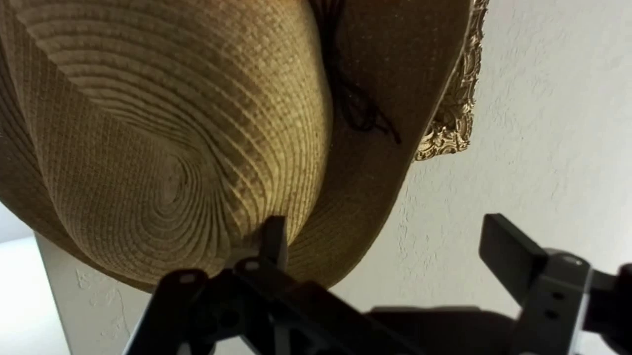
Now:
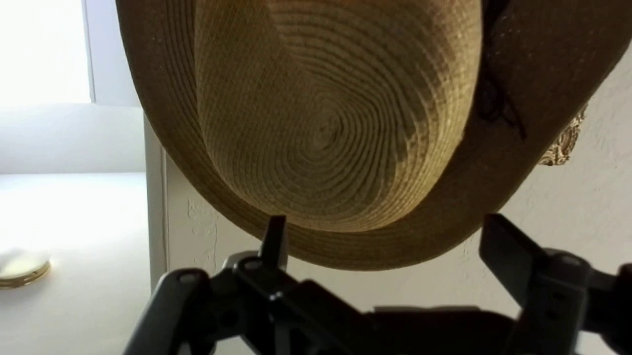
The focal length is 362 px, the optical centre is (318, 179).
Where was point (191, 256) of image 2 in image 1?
[96, 329]
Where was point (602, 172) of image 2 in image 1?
[511, 145]
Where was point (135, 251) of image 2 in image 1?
hidden
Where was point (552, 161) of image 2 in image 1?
[454, 149]
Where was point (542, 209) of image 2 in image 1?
[465, 191]
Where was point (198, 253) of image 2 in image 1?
[104, 324]
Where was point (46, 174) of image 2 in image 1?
out of view
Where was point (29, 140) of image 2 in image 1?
out of view
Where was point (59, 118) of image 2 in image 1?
out of view
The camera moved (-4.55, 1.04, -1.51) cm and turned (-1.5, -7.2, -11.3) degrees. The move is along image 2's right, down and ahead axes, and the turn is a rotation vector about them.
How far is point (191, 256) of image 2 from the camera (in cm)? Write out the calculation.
Same point in image 1: (96, 329)
Lens distortion: small
Without the rotation = (96, 329) rotated by (1.5, 7.2, 11.3) degrees = (134, 270)
Disparity in x = 134 - 191 = -57 px
Pixels from centre = 134 - 318 = -184 px
Depth = (focal length * move right - pixels from centre * move ahead) / disparity = (362 * (-4.55) - (-184) * (-1.51)) / (-57) = (-1647.1 - 277.84) / (-57) = -1924.94 / (-57) = 33.8 cm
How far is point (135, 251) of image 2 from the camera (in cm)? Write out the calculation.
Same point in image 1: hidden, so can't triangulate
Depth: about 115.3 cm
